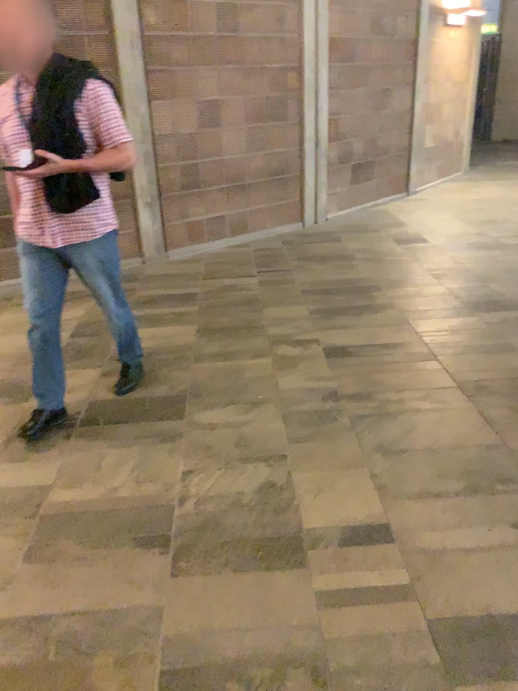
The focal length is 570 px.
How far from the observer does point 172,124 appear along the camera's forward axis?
4945 mm

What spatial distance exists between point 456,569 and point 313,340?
1.83 metres

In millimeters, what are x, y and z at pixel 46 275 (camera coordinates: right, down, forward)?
(-937, -277, 2531)

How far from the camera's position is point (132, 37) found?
14.7 feet

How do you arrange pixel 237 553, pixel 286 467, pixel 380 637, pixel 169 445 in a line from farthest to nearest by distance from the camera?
1. pixel 169 445
2. pixel 286 467
3. pixel 237 553
4. pixel 380 637

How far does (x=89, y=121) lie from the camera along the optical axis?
230cm

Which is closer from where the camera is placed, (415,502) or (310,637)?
(310,637)

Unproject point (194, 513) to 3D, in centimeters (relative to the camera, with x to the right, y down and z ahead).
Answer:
(-23, 64, 210)

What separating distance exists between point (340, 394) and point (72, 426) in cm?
129

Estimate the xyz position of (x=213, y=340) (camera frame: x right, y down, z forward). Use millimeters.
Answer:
(-275, 13, 3518)

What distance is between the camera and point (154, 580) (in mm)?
1817

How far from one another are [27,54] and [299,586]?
2.17 meters

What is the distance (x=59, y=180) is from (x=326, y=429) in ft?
5.12

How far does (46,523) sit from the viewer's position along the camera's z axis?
2.07 m

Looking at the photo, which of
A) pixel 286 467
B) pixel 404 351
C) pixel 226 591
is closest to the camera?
pixel 226 591

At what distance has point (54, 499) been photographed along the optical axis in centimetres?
220

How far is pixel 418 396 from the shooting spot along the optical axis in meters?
2.81

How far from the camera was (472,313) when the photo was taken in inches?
146

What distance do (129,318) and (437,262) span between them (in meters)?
2.95

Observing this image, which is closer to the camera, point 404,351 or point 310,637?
point 310,637

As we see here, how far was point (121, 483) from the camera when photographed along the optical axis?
2.28 meters

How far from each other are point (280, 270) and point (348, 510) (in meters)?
2.94

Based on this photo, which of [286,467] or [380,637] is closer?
[380,637]
